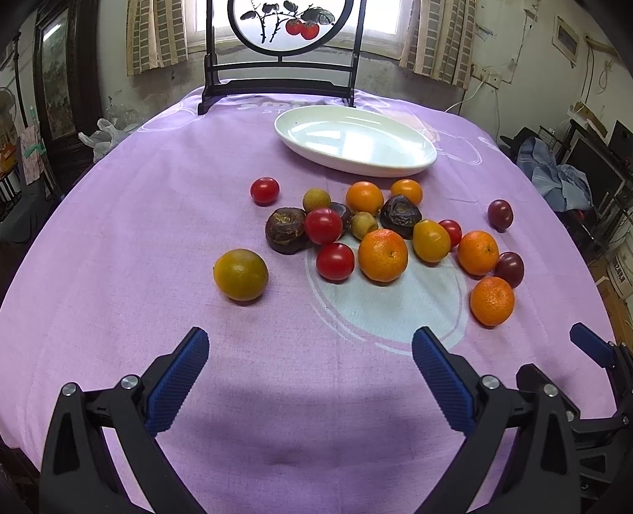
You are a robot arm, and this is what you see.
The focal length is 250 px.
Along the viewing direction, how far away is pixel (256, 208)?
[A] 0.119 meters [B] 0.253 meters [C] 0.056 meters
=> [B] 0.253 meters
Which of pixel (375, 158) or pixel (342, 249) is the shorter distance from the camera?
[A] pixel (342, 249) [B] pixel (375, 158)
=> [A] pixel (342, 249)
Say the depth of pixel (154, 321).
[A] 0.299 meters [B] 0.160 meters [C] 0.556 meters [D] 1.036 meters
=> [B] 0.160 meters
